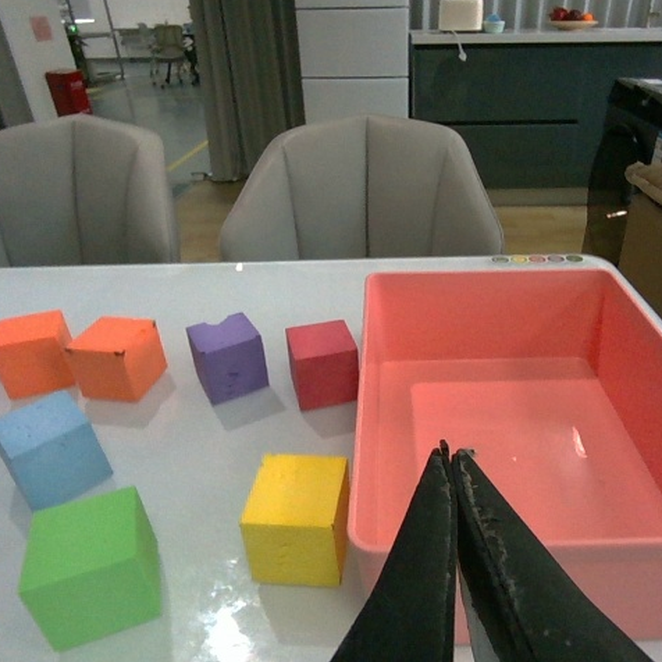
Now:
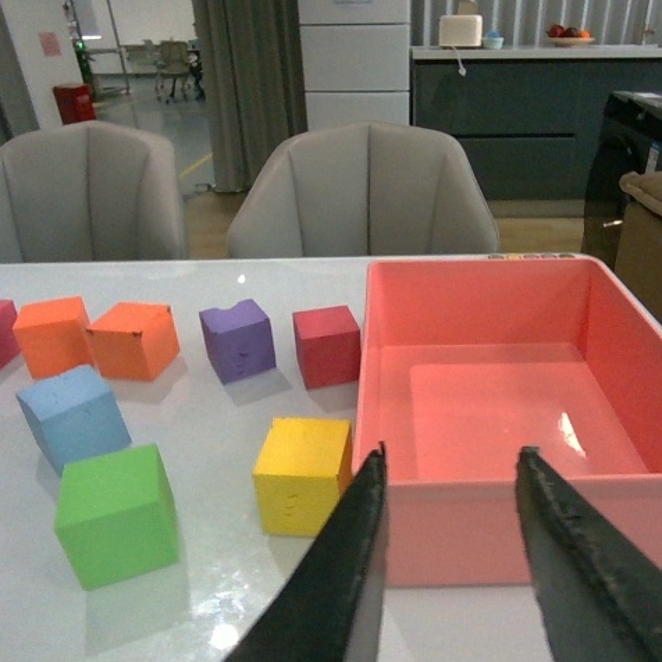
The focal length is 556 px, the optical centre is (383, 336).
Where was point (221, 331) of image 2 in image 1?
[209, 350]
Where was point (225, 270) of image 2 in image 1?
[217, 274]
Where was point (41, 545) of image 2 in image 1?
[11, 596]
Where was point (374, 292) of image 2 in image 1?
[372, 305]
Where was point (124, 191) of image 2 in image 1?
[111, 189]
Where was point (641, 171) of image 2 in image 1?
[648, 162]
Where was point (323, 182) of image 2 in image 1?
[319, 179]
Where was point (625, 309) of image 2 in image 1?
[643, 328]
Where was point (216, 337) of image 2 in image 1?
[204, 356]
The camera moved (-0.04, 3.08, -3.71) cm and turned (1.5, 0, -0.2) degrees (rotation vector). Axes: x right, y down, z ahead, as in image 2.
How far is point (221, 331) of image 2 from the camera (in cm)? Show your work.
Same point in image 1: (209, 350)
Lens distortion: small
Without the rotation = (209, 350) rotated by (-1.5, 0, 0.2) degrees = (209, 364)
Parallax in y = 364 - 331 = 33 px
Pixels from centre = 364 - 336 = 28 px
Depth = (focal length · move down - pixels from centre · move ahead) / parallax = (556 · 3.08 - 28 · (-3.71)) / 33 = (1712.48 - (-103.88)) / 33 = 1816.36 / 33 = 55.0 cm
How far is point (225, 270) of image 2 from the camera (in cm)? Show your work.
Same point in image 1: (217, 274)
Lens distortion: small
Without the rotation = (217, 274) rotated by (-1.5, 0, 0.2) degrees = (218, 288)
Parallax in y = 288 - 270 = 18 px
Pixels from centre = 288 - 336 = -48 px
Depth = (focal length · move down - pixels from centre · move ahead) / parallax = (556 · 3.08 - (-48) · (-3.71)) / 18 = (1712.48 - 178.08) / 18 = 1534.4 / 18 = 85.2 cm
